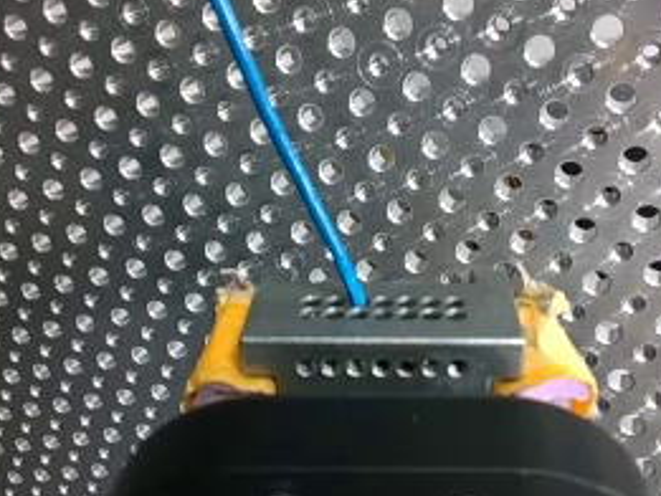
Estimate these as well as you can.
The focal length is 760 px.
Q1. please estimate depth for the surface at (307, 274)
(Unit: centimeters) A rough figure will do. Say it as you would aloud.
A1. thirty-two centimetres

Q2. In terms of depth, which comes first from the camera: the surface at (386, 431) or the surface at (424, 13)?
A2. the surface at (386, 431)

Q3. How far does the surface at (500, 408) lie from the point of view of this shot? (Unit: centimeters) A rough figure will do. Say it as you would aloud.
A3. nine centimetres

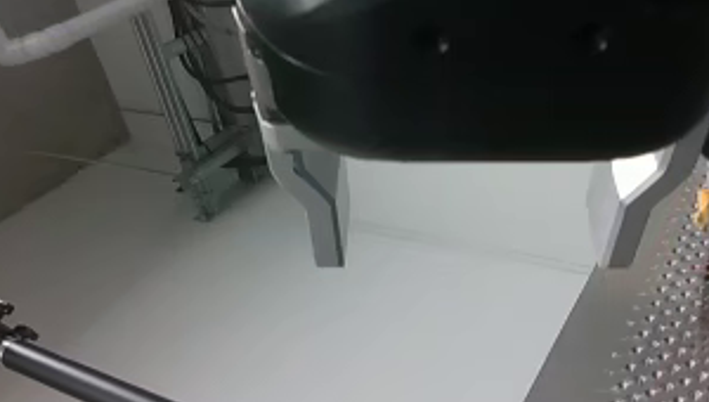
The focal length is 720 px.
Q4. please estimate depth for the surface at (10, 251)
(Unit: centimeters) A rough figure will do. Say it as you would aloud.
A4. two hundred twenty-eight centimetres

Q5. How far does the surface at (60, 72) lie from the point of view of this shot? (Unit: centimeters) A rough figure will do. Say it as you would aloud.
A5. two hundred fifty-five centimetres

